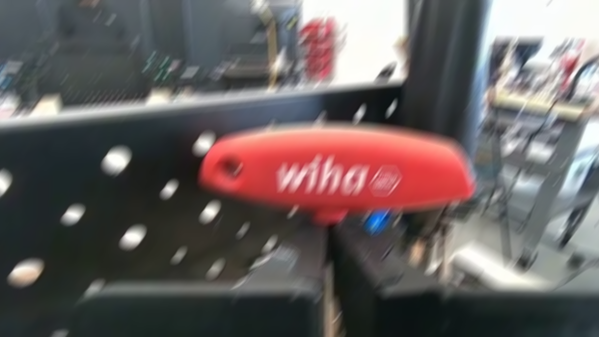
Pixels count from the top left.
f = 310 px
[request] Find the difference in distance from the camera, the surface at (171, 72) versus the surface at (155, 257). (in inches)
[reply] 95.5 inches
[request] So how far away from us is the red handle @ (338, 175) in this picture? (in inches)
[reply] 3.5 inches
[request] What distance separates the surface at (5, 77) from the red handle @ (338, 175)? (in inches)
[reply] 114.3 inches
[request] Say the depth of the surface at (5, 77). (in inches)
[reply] 82.8 inches
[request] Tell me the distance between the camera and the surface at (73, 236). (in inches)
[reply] 3.1 inches
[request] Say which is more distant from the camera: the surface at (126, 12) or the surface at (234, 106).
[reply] the surface at (126, 12)
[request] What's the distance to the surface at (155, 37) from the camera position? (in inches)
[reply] 105.1 inches
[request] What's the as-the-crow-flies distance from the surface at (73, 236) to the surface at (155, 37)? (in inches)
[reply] 120.8 inches
